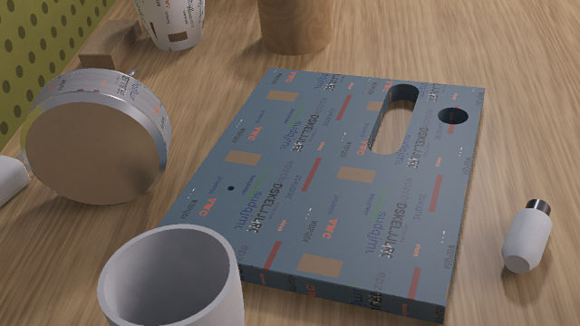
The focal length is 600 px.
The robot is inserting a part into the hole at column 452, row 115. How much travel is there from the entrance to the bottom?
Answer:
0.4 inches
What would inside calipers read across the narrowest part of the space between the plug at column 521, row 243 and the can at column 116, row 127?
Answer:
7.8 inches
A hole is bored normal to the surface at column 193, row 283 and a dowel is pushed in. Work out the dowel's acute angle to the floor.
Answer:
8°
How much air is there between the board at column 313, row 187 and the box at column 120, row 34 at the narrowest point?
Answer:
5.7 inches
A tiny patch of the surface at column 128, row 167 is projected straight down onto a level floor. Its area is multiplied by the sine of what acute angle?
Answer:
0°
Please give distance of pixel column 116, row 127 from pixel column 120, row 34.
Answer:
9.1 inches
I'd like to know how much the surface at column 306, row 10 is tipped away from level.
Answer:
90°
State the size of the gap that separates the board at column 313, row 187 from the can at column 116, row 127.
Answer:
0.6 inches
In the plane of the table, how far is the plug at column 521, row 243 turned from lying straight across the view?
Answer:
60°
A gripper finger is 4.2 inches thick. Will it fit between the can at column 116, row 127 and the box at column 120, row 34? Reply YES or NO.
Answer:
YES
